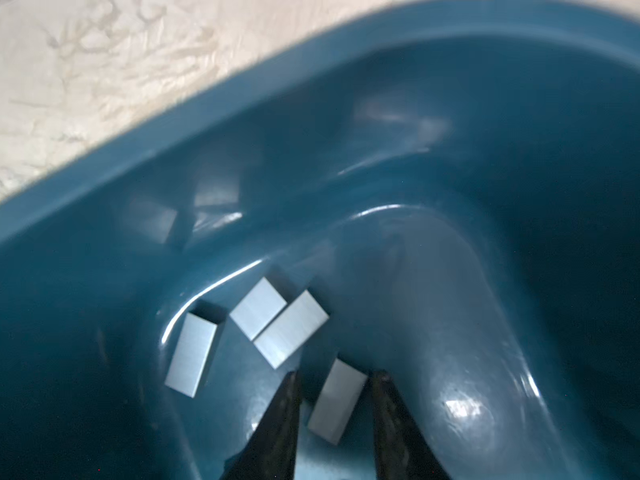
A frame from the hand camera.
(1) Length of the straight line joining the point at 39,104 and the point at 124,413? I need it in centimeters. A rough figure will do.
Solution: The distance is about 12 centimeters.
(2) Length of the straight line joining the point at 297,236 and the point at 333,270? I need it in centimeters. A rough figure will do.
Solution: The distance is about 2 centimeters.
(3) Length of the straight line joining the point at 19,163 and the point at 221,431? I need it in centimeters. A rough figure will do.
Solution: The distance is about 13 centimeters.
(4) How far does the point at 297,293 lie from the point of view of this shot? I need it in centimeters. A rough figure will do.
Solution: Estimated at 10 centimeters.
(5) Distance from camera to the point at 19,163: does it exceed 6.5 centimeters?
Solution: Yes.
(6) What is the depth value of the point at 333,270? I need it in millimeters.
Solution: 98 millimeters or so.
